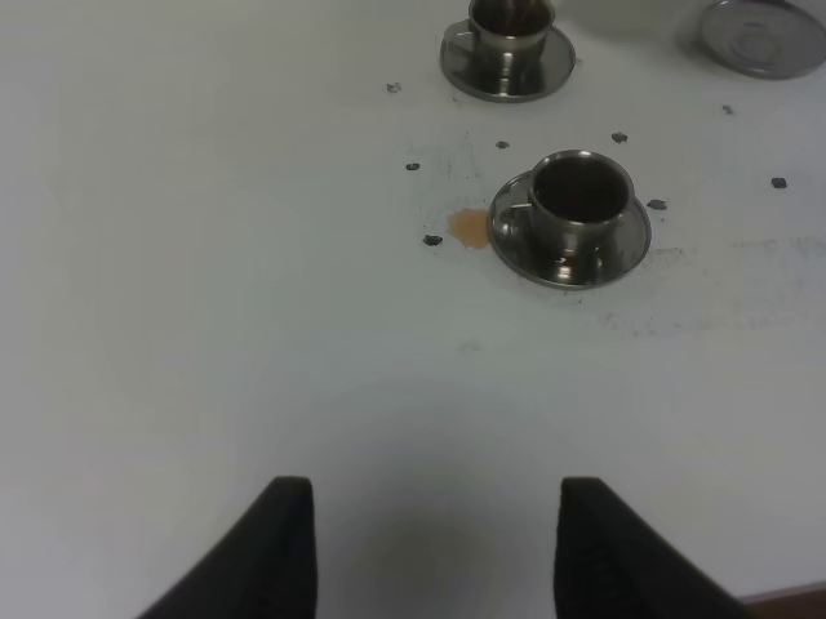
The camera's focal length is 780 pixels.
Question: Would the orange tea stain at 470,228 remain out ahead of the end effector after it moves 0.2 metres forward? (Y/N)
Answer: Y

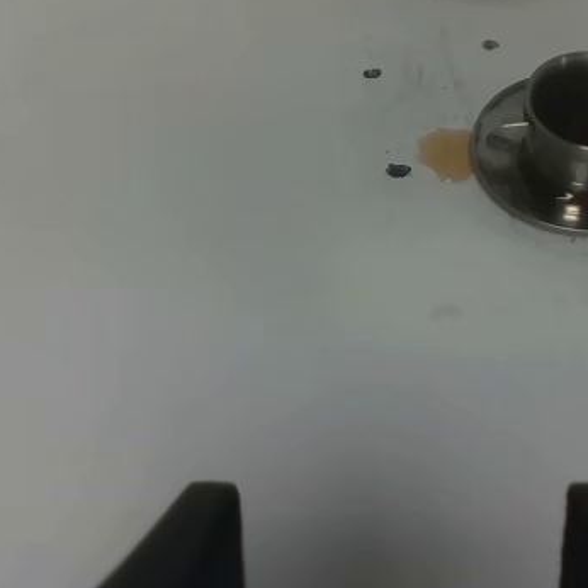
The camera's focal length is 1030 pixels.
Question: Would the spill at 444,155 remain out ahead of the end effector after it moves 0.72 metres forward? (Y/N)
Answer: N

